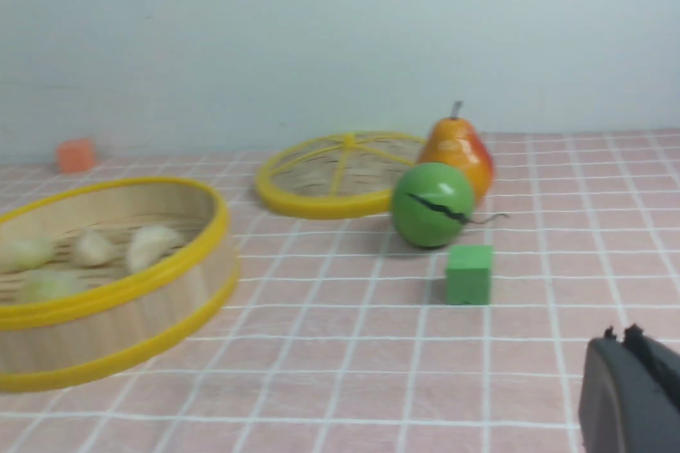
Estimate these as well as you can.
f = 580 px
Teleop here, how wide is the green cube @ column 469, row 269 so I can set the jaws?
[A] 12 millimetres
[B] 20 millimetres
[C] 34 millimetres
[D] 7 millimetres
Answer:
C
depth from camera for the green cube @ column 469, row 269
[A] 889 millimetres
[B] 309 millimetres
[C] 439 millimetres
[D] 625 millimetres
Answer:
C
